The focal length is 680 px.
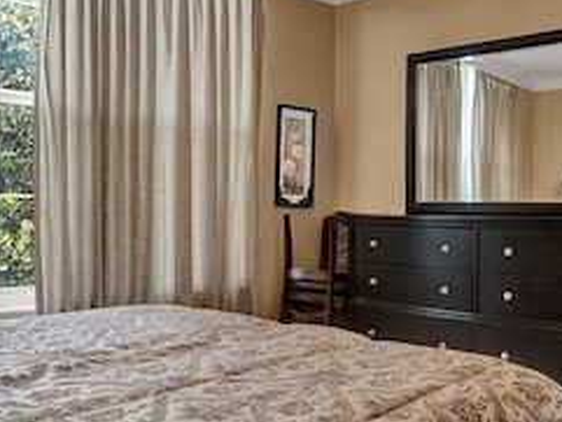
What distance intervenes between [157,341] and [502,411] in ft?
2.84

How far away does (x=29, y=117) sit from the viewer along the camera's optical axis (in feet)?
11.1

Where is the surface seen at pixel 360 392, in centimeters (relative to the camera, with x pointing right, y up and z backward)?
(14, -32, -117)

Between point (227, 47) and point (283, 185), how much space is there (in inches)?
36.7

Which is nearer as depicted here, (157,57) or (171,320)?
(171,320)

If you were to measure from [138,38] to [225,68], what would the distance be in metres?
0.59

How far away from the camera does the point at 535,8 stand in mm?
3693

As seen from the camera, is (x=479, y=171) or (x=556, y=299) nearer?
(x=556, y=299)

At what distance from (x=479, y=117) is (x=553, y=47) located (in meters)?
0.56

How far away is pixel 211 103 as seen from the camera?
3.89 metres

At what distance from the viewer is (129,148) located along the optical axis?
3518 millimetres

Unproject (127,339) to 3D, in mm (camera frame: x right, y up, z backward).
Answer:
(-376, -317, -1706)

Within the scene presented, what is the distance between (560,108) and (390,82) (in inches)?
46.8

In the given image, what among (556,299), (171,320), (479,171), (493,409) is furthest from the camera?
(479,171)

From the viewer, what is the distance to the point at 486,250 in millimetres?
3422

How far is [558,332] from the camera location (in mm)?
3124

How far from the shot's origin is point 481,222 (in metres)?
3.45

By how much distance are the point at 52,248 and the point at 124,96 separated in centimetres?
85

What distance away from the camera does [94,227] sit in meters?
3.39

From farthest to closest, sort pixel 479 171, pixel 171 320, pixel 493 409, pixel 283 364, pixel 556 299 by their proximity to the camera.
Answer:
pixel 479 171 → pixel 556 299 → pixel 171 320 → pixel 283 364 → pixel 493 409

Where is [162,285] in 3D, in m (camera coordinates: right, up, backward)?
(-0.62, -0.40, -3.66)

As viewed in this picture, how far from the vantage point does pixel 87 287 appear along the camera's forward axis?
3.33 m

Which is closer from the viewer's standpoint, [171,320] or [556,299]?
[171,320]
